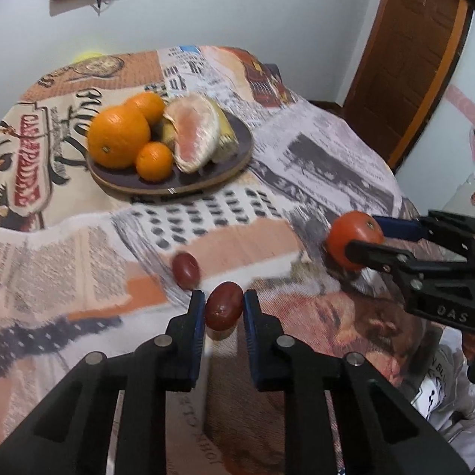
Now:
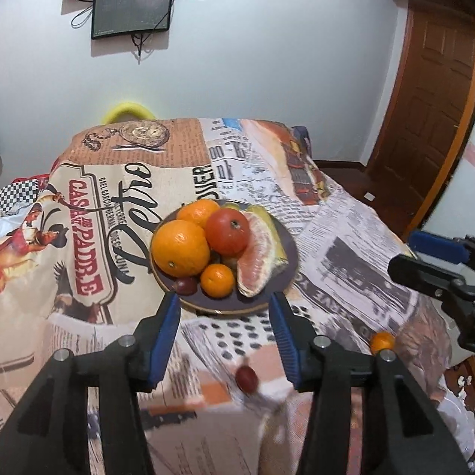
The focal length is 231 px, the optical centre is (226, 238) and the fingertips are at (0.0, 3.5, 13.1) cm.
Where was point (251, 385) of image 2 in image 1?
[192, 278]
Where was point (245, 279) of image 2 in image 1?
[184, 152]
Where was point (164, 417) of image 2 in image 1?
[82, 325]
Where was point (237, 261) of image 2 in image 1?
[175, 136]
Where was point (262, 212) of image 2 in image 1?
[209, 101]
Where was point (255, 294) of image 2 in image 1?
[195, 168]
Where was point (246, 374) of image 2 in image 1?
[185, 263]
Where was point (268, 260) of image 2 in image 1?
[209, 131]
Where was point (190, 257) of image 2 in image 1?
[123, 134]
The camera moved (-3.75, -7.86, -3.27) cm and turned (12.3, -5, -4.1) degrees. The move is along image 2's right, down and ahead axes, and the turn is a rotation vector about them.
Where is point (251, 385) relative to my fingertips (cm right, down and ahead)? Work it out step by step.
Match in image 1: (192, 278)
Lens distortion: too large to triangulate
Depth ~ 18.0 cm
Right of the camera ~ 2.4 cm
Down from the camera ~ 13.5 cm
Offset = (right, down, depth) - fingertips = (2.4, 13.5, 18.0) - (0.0, 3.5, 13.1) = (2.4, 10.0, 4.9) cm
Between the fingers? no
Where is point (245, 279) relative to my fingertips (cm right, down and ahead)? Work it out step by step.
Match in image 1: (184, 152)
Lens distortion: too large to triangulate
Depth ~ 24.1 cm
Right of the camera ~ 2.1 cm
Down from the camera ~ 4.4 cm
Offset = (right, down, depth) - fingertips = (2.1, 4.4, 24.1) - (0.0, 3.5, 13.1) = (2.1, 0.9, 11.0) cm
Between the fingers? no
